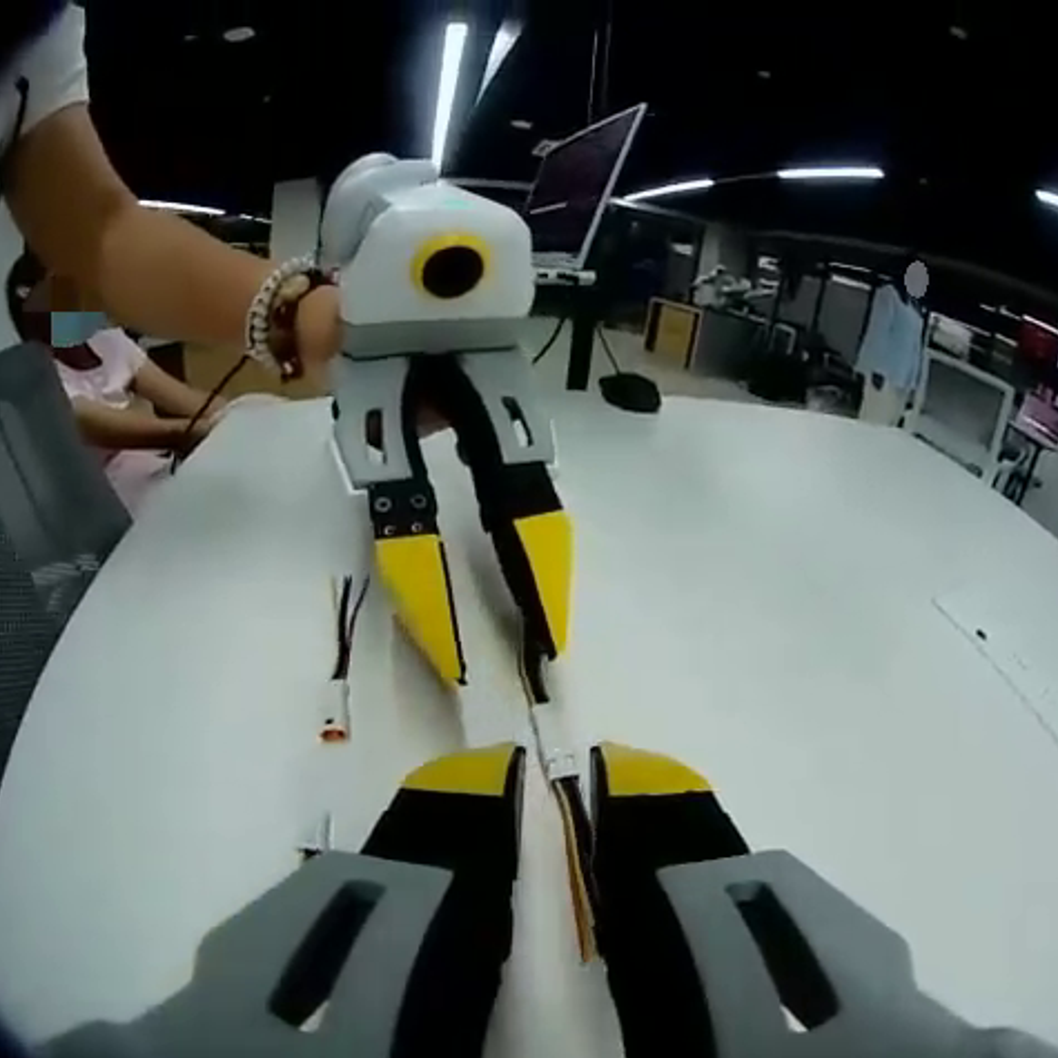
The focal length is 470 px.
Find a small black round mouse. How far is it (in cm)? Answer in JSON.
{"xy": [627, 390], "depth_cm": 53.3}
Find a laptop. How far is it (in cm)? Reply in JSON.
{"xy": [582, 168], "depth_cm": 49.4}
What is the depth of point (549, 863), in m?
0.124
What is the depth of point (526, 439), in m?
0.178
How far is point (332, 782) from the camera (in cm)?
13.8
